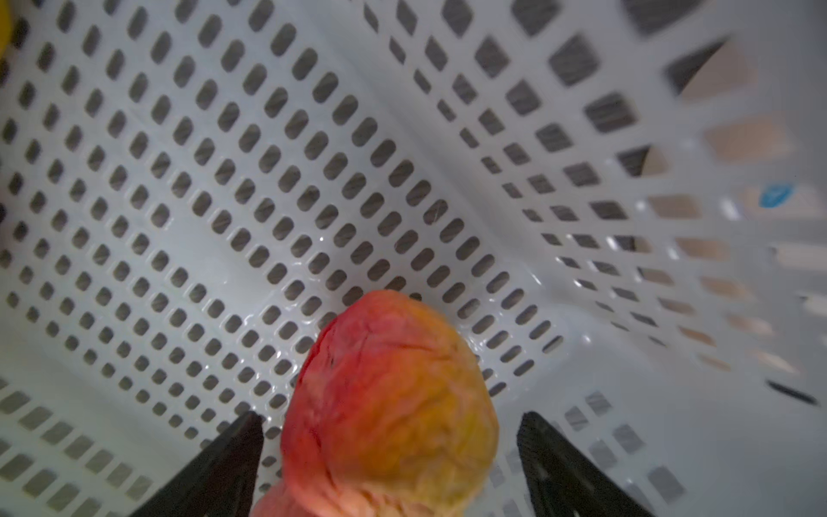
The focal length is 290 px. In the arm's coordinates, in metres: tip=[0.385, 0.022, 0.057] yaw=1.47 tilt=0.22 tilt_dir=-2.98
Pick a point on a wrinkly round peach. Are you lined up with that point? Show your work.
Wrinkly round peach: at (384, 372)
Spot straight below the gripper: (400, 426)
Error right in the picture ≈ -0.004 m
Error up in the picture ≈ 0.026 m
Picture right, in the arm's axes = (cos(yaw), sin(yaw)) = (cos(1.47), sin(1.47)) = (0.101, 0.995)
Picture up, in the arm's axes = (-sin(yaw), cos(yaw)) = (-0.995, 0.101)
Move = error right × picture right + error up × picture up = -0.004 × (0.101, 0.995) + 0.026 × (-0.995, 0.101) = (-0.026, -0.001) m
Goal = tip + move = (0.385, 0.022) + (-0.026, -0.001) = (0.359, 0.021) m
Length of the move = √((-0.026)² + (-0.001)²) = 0.026 m
Lined up (within 0.02 m)? 0.026 ≥ 0.02, so no
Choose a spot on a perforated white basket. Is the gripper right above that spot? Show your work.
Perforated white basket: at (224, 178)
Spot straight below the gripper: (400, 426)
Error right in the picture ≈ -0.069 m
Error up in the picture ≈ 0.073 m
Picture right, in the arm's axes = (cos(yaw), sin(yaw)) = (cos(1.47), sin(1.47)) = (0.101, 0.995)
Picture up, in the arm's axes = (-sin(yaw), cos(yaw)) = (-0.995, 0.101)
Move = error right × picture right + error up × picture up = -0.069 × (0.101, 0.995) + 0.073 × (-0.995, 0.101) = (-0.080, -0.061) m
Goal = tip + move = (0.385, 0.022) + (-0.080, -0.061) = (0.305, -0.039) m
Length of the move = √((-0.080)² + (-0.061)²) = 0.101 m
Lined up (within 0.02 m)? 0.101 ≥ 0.02, so no
